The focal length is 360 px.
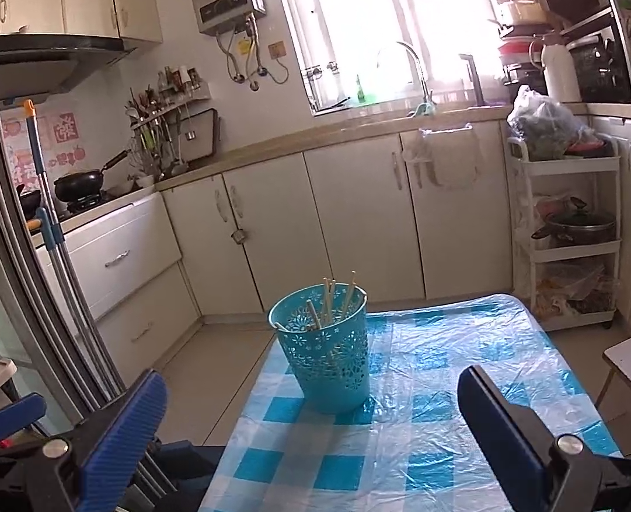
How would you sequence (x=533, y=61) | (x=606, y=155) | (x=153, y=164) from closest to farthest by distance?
(x=606, y=155) → (x=533, y=61) → (x=153, y=164)

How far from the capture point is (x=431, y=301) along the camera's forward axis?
1.424 meters

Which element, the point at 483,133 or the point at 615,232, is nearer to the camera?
the point at 615,232

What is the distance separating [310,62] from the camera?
1737mm

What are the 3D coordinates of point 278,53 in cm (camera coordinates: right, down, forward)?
(-19.6, -108.3, 169.9)

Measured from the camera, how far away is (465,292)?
1.366m

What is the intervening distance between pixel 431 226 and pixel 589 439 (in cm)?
107.0

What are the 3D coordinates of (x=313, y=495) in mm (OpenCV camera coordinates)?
(-2, 281, 356)

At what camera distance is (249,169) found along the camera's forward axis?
1.419 metres

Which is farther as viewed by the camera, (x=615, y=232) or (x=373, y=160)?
(x=373, y=160)

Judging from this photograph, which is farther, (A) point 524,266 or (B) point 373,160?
(B) point 373,160

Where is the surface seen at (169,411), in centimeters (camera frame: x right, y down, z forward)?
(-56.0, 59.2, 120.2)

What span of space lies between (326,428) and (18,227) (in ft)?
1.786

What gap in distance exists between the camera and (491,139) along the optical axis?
1.124 metres

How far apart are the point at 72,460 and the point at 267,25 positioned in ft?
6.729

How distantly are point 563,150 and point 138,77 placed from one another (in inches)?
89.13

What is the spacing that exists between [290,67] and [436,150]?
3.466ft

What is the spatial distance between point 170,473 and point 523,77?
2027 mm

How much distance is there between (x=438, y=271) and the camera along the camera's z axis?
136.6 cm

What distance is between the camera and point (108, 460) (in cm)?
6.7

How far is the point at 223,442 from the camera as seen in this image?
1.012m

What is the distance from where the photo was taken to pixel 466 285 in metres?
1.352

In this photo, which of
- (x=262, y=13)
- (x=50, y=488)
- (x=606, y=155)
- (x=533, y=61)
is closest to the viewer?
(x=50, y=488)
